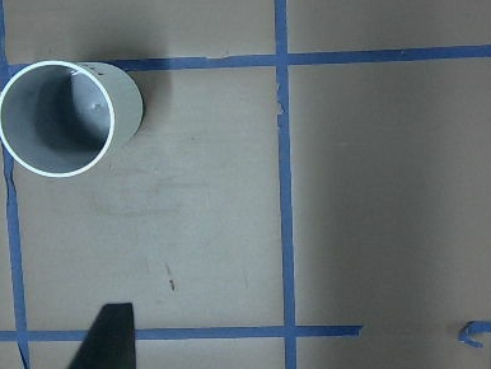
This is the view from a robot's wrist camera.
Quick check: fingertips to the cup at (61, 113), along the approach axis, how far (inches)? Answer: About 13.8 in, forward only.
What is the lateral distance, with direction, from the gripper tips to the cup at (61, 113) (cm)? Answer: 18.7 cm left, approximately.
